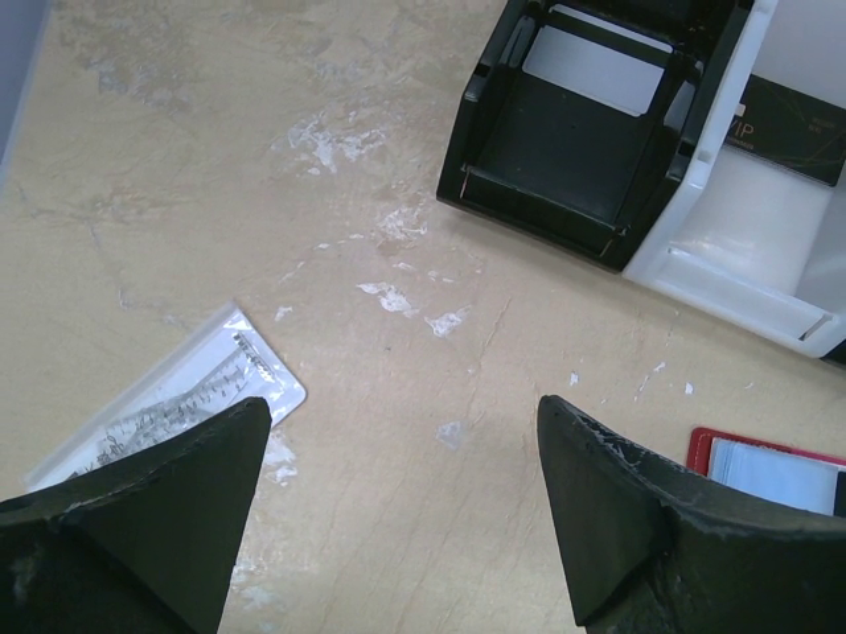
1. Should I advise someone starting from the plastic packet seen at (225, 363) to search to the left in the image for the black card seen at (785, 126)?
no
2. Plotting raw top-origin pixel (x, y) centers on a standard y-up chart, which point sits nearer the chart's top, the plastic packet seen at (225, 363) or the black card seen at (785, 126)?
the plastic packet
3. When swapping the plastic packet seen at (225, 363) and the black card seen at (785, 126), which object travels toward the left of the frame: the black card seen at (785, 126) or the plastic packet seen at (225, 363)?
the black card
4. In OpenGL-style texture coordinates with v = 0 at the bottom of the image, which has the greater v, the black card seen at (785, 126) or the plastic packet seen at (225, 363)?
the black card
